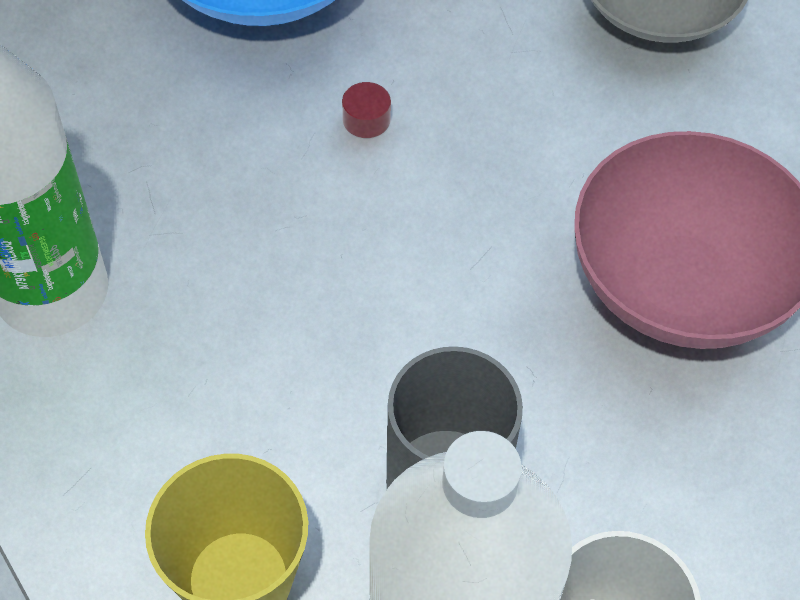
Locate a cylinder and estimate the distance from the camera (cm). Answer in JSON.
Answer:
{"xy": [366, 109], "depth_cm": 100.7}

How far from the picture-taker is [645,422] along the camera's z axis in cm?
90.7

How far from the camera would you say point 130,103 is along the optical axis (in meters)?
1.035

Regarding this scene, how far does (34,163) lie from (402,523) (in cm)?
33.1

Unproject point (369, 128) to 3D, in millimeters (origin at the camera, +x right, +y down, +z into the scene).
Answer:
(-22, -122, 1012)

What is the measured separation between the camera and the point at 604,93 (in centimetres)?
104.7

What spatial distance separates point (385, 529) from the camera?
0.605 meters

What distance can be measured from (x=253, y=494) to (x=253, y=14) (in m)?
0.368

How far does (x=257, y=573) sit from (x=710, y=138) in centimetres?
41.4

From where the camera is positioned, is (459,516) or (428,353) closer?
(459,516)

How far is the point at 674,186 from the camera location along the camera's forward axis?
38.49 inches

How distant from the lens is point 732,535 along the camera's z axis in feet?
2.848

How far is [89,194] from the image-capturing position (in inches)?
39.07

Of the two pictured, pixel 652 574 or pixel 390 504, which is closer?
pixel 390 504

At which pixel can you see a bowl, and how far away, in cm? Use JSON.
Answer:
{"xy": [692, 238], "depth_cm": 97.6}

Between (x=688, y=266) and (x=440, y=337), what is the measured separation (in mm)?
178

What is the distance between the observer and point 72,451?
890 mm

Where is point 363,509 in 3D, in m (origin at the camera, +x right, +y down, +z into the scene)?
(-0.022, 0.129, 0.873)

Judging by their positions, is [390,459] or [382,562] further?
[390,459]
